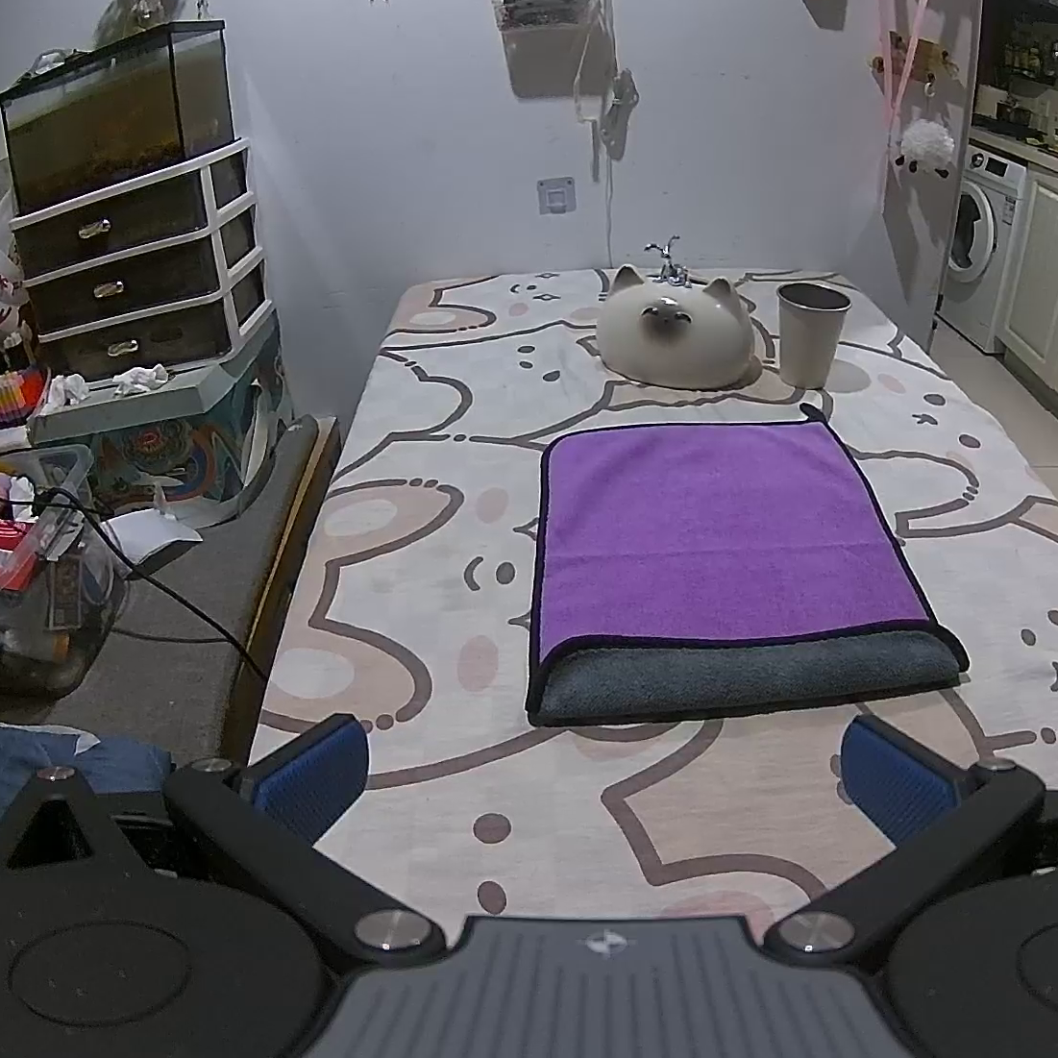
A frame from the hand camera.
Suppose the white ceramic cat gets flicked horizontally so it leaves the picture as soon as possible. Does it go left or right?
=> right
From the middle of the image, which direction, left or right, should a sideways sweep go so that it meets the white ceramic cat on its way to the border?
=> right
Of two statements, 'the metal cup is left of the centre' and 'the metal cup is right of the centre', which is false, the first or the second?
=> the first
Where would you grab the metal cup, its left or right side, to pull it out toward the nearest side edge of the image?
=> right
If this image loads line by line from the top down, which of the metal cup or the grey underside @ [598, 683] appears on screen first?
=> the metal cup
